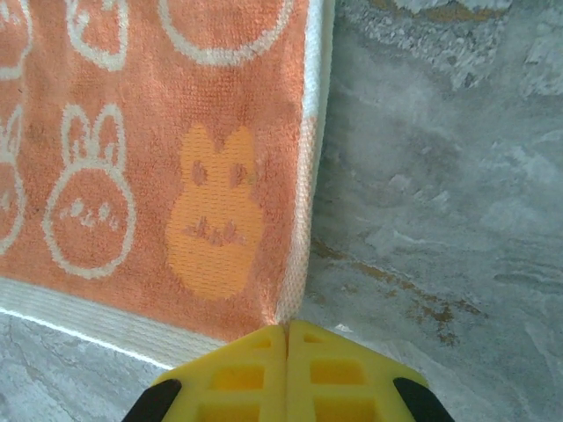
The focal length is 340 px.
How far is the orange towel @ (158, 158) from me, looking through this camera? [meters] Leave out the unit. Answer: 0.123
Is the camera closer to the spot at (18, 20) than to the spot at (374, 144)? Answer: No.
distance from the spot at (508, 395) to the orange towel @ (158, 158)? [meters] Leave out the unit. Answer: 0.130
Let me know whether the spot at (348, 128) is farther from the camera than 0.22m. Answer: No.
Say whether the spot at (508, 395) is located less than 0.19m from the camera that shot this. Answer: Yes.
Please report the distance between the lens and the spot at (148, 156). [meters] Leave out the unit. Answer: 0.125
